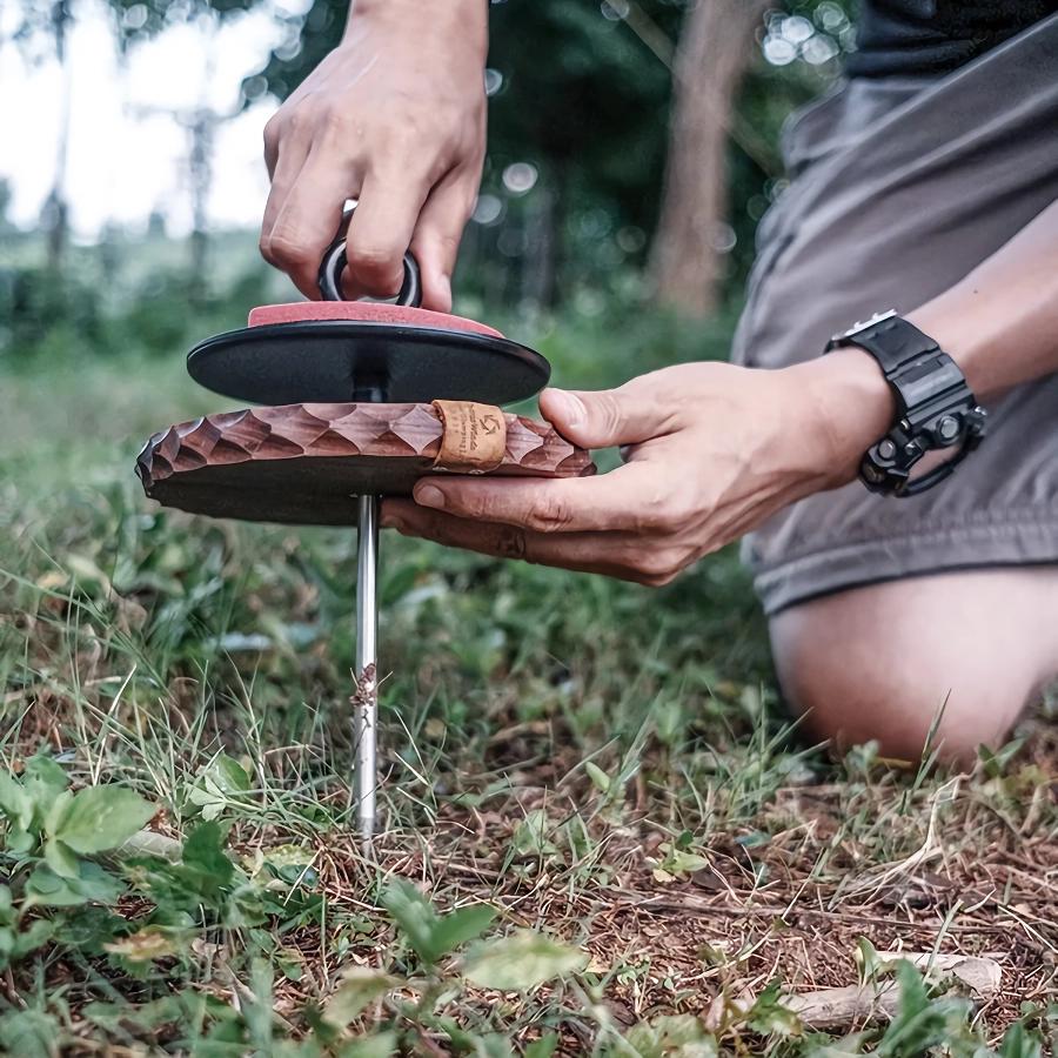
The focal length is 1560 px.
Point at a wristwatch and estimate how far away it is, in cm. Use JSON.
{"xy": [917, 404], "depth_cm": 61.0}
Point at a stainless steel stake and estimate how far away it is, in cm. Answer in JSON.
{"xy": [366, 663], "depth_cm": 53.9}
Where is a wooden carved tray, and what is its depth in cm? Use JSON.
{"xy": [330, 459], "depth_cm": 47.6}
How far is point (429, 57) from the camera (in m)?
0.62
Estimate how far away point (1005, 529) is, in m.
0.71
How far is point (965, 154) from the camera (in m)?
0.76
